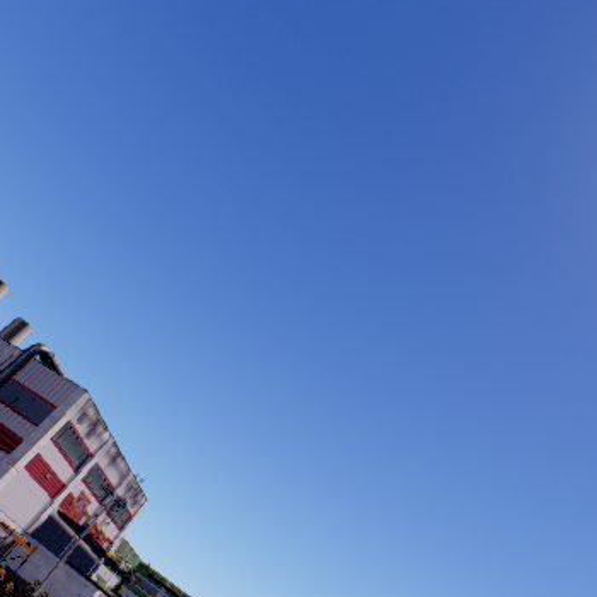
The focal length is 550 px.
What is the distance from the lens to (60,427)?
4218cm

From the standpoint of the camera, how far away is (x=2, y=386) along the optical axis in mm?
42279

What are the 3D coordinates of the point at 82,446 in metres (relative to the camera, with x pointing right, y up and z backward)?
(-18.78, -12.94, -46.38)

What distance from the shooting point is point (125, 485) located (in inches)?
2184

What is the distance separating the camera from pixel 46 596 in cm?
3904

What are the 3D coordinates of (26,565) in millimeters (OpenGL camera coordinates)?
(-21721, -21356, -42317)

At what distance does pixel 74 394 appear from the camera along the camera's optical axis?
141 ft

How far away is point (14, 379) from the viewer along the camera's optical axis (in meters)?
44.2

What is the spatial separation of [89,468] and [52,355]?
1086 cm

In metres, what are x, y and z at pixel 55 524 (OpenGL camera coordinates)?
(-21.68, -20.22, -47.37)

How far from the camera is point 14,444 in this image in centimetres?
4049

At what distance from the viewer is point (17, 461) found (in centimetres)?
3940

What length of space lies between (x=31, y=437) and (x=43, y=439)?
33.6 inches

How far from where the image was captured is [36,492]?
43.1 meters
